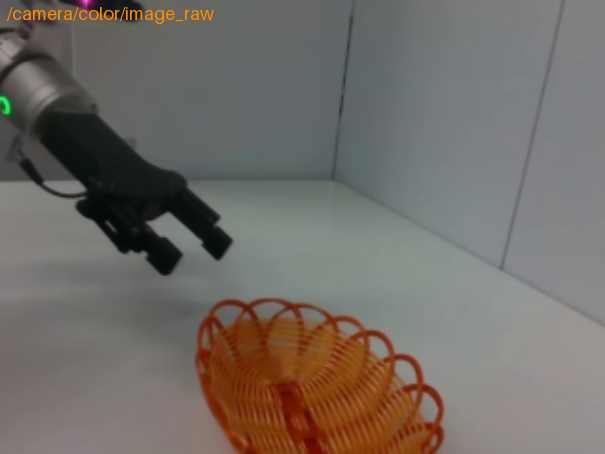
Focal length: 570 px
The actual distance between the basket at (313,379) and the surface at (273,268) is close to 21.6 centimeters.
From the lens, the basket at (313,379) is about 36.8 centimeters away.
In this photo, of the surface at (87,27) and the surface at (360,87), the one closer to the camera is the surface at (87,27).
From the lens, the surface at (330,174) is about 97.4 centimeters away.
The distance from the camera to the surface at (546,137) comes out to 57.7 centimeters.
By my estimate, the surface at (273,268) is 57.2 centimeters from the camera.
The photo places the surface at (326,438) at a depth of 32.0 centimeters.
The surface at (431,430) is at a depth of 29.6 centimeters.
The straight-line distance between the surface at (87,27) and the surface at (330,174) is 42.7 centimeters.
